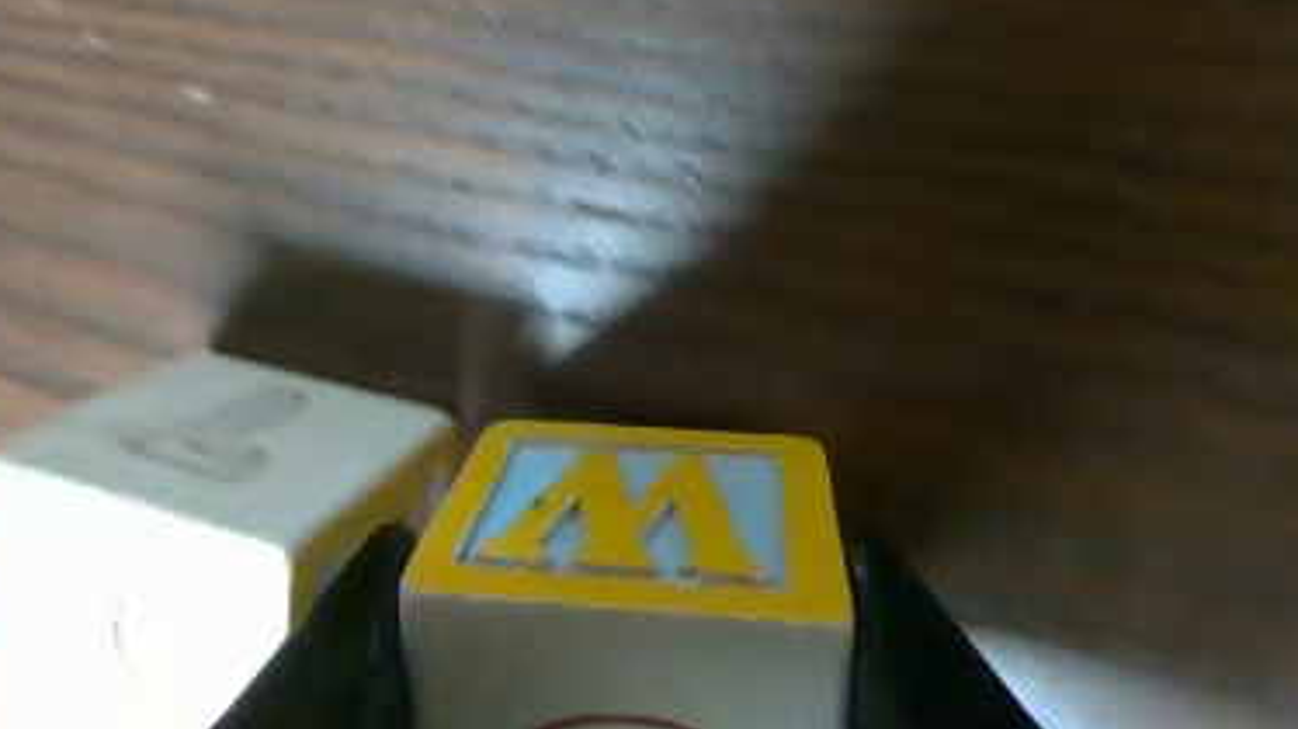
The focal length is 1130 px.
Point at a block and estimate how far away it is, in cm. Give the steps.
Pixel: (622, 581)
Edge pixels: (404, 633), (848, 633)
Size in the image = 848 - 404 = 444 px
Physical size ~ 3.0 cm
Distance from the camera = focal length * physical size / size in the image = 1130 * 3.0 / 444 = 7.6 cm
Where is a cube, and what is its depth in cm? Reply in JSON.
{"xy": [175, 512], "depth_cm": 8.6}
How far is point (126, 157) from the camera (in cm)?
11.7
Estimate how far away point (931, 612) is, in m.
0.079
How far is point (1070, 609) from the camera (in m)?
0.093
